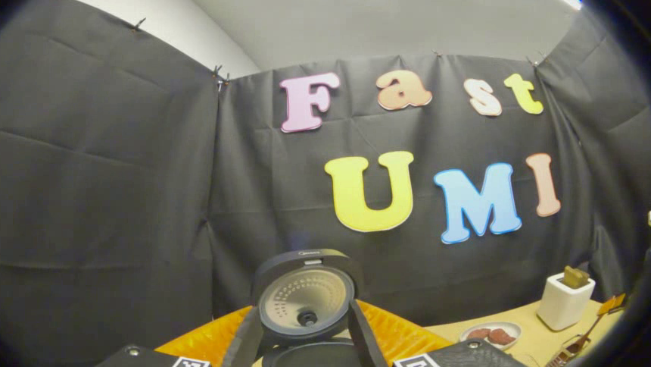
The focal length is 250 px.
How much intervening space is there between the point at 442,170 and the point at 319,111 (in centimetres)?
58.3

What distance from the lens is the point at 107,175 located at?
51.4cm

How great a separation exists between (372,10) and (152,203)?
2.42 meters

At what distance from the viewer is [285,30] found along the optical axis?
1978 mm

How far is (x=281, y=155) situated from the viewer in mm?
972

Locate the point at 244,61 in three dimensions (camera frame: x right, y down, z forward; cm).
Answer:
(-81.6, -144.9, 211.1)

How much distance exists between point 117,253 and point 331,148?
874 millimetres

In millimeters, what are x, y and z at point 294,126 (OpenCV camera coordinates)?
(-132, -278, 1001)

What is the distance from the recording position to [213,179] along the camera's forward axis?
99.2 centimetres

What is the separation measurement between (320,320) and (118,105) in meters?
0.95

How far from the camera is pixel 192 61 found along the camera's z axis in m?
0.95

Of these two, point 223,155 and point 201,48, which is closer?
point 223,155

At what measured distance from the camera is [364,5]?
164.5 cm

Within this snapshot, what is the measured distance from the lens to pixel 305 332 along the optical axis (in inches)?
16.60

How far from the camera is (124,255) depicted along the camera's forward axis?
0.52 m

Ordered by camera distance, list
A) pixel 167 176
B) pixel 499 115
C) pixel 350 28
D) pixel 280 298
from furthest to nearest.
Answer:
pixel 350 28
pixel 499 115
pixel 167 176
pixel 280 298

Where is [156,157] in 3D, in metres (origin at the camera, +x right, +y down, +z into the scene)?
(-0.613, -0.109, 0.720)

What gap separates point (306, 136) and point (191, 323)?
977 millimetres

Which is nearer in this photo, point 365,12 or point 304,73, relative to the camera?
point 304,73

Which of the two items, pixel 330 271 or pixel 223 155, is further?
pixel 223 155

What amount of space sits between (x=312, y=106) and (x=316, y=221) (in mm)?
561

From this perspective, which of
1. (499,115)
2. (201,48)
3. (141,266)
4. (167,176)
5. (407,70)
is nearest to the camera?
(141,266)

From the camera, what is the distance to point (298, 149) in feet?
3.16
